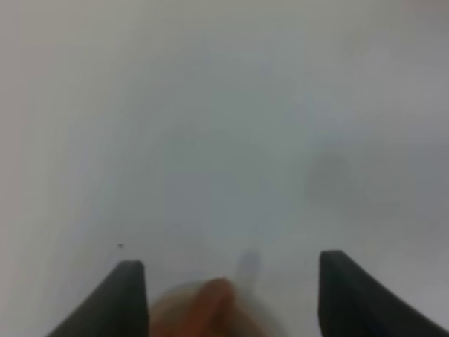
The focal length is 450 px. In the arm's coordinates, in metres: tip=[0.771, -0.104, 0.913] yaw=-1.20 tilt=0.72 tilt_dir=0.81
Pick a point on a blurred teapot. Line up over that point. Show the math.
Blurred teapot: at (211, 313)
Going straight down, the gripper lands at: (300, 273)
Gap right in the picture ≈ -0.054 m
Gap up in the picture ≈ -0.023 m
Picture right, in the arm's axes = (cos(yaw), sin(yaw)) = (cos(-1.20), sin(-1.20)) = (0.362, -0.932)
Picture up, in the arm's axes = (-sin(yaw), cos(yaw)) = (0.932, 0.362)
Move = gap right * picture right + gap up * picture up = -0.054 * (0.362, -0.932) + (-0.023) * (0.932, 0.362) = (-0.041, 0.042) m
New position = tip + move = (0.771, -0.104) + (-0.041, 0.042) = (0.730, -0.062) m
Length of the move = sqrt((-0.041)^2 + 0.042^2) = 0.059 m
Lined up before moving (within 0.02 m)? 0.059 >= 0.02, so no
